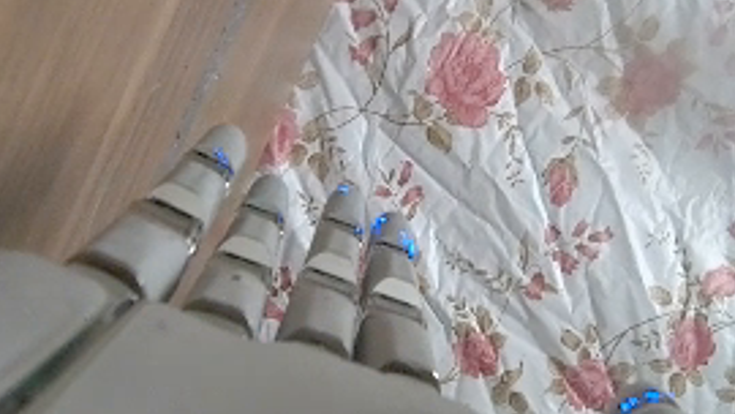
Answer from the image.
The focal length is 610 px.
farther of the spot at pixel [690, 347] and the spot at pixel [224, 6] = spot at pixel [690, 347]
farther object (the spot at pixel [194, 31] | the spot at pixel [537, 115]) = spot at pixel [537, 115]
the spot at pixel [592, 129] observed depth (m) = 0.572
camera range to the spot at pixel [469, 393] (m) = 0.600
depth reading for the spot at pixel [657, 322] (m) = 0.580
